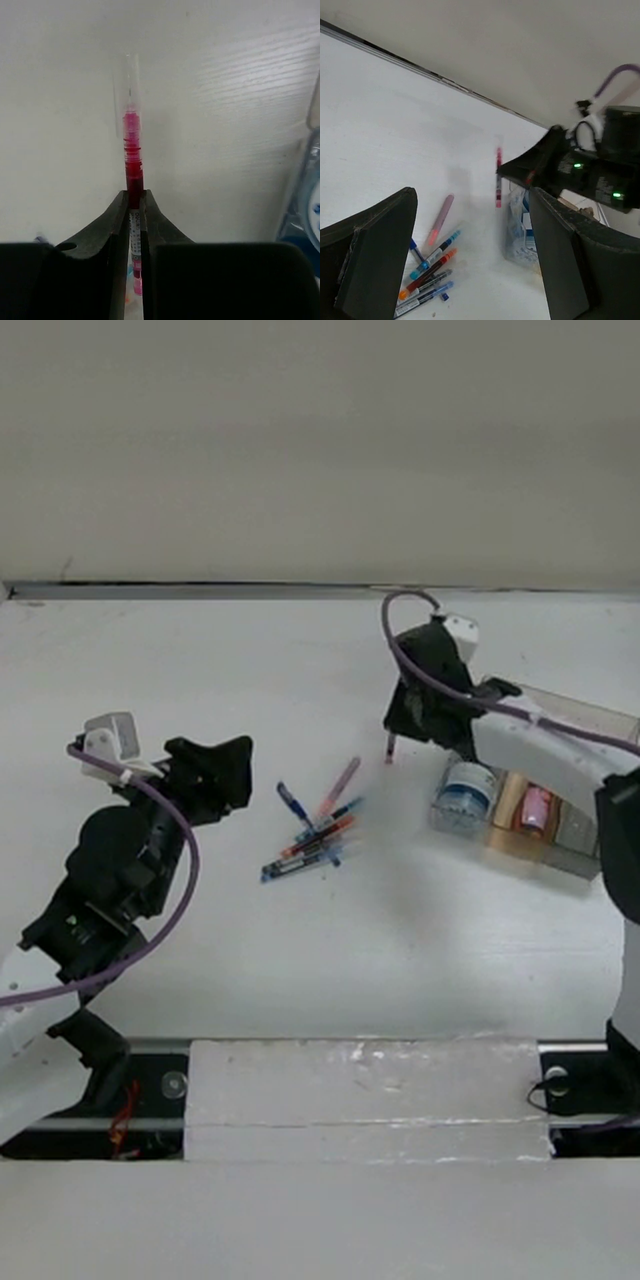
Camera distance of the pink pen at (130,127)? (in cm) Around 13.4 cm
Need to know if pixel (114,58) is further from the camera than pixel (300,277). Yes
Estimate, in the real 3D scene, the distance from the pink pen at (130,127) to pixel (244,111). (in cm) Around 11.1 cm
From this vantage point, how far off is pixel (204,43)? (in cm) Around 21.2 cm
